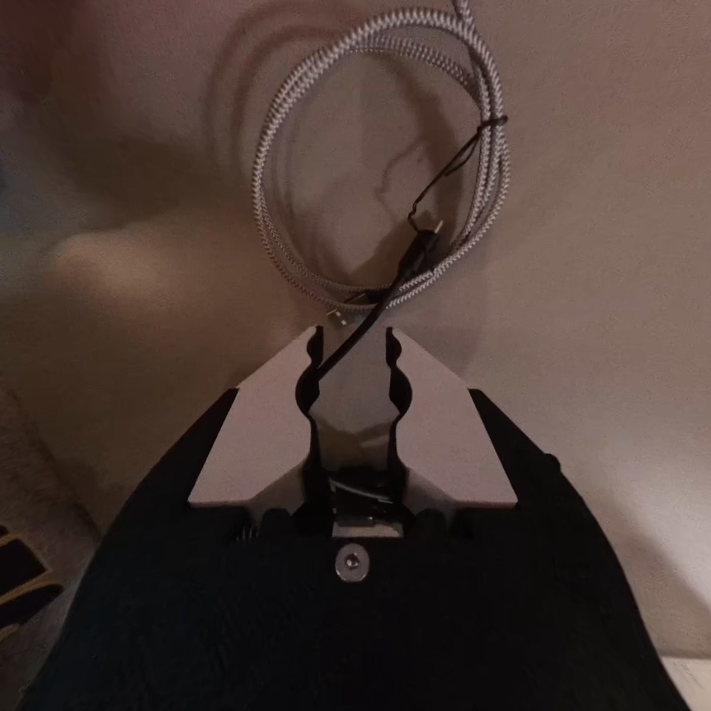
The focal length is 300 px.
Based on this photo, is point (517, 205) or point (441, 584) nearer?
point (441, 584)

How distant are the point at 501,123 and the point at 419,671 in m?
0.172

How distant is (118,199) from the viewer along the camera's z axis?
185mm

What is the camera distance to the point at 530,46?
130mm

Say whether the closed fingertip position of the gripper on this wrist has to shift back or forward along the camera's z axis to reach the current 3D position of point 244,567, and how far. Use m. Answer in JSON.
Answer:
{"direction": "back", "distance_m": 0.104}

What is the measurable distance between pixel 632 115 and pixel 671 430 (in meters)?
0.148

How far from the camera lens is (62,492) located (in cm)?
24.5

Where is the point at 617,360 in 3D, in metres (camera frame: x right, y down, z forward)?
(0.130, 0.002, 0.149)

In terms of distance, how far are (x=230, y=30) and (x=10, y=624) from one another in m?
0.407

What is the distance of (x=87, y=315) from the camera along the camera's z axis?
209 mm

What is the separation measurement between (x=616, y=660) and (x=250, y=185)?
0.209m

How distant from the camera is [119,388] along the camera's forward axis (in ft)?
0.714

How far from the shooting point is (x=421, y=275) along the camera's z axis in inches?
5.84

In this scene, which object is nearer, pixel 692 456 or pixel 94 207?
pixel 692 456

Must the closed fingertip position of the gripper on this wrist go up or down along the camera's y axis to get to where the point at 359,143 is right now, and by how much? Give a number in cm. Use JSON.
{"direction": "up", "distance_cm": 9.4}

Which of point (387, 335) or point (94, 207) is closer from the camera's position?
point (387, 335)

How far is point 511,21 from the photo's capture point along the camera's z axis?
12.9 cm

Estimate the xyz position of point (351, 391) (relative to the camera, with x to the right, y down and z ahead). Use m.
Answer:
(-0.002, 0.022, 0.182)

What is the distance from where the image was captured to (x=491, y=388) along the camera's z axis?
0.538ft

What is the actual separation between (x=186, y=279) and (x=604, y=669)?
22.2 cm

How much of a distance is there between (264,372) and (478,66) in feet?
0.488

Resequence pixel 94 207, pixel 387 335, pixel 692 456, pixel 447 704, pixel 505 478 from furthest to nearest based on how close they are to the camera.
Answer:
1. pixel 94 207
2. pixel 692 456
3. pixel 387 335
4. pixel 505 478
5. pixel 447 704

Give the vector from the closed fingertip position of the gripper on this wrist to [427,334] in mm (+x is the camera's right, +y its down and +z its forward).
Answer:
(40, 2, 12)

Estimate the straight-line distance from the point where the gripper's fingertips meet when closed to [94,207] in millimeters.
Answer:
188

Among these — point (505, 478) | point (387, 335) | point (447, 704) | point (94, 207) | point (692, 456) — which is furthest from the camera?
point (94, 207)

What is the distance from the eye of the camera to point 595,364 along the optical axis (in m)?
0.151

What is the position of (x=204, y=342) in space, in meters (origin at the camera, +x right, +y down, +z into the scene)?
(-0.099, -0.009, 0.195)
